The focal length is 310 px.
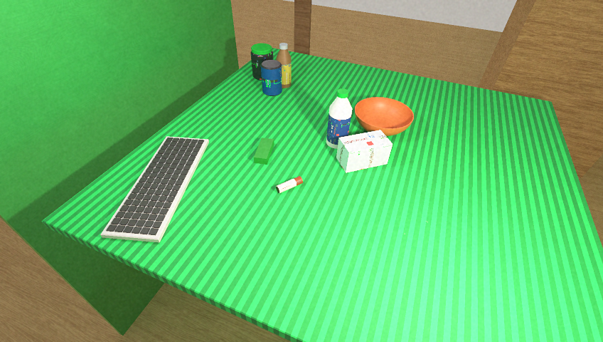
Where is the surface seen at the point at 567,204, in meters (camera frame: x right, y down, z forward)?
(0.680, 0.084, 0.788)

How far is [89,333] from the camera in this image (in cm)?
138.3

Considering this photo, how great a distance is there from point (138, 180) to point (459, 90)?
46.16 inches

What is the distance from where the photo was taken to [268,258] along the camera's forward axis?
0.66 m

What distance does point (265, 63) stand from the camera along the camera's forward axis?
1095 millimetres

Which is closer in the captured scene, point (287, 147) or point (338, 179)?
point (338, 179)

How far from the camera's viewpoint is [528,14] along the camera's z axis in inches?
68.92

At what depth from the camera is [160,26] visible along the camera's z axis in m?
1.10

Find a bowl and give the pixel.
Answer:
[383,115]

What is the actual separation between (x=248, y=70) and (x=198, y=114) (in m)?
0.36

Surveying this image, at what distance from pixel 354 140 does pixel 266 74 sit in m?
0.44

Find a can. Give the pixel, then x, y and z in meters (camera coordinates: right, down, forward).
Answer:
[271, 78], at (-0.105, -0.329, 1.094)

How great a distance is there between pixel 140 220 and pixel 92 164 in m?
0.45

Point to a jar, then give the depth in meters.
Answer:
(259,56), 1.162 meters

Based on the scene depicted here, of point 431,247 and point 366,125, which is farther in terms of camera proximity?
point 366,125

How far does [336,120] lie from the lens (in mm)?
864

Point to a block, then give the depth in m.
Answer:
(264, 151), 0.879 m

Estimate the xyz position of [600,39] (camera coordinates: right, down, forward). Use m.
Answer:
(1.640, -0.720, 1.694)

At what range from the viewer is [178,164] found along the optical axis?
2.766 feet

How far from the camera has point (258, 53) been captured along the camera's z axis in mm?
1159

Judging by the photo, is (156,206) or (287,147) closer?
(156,206)
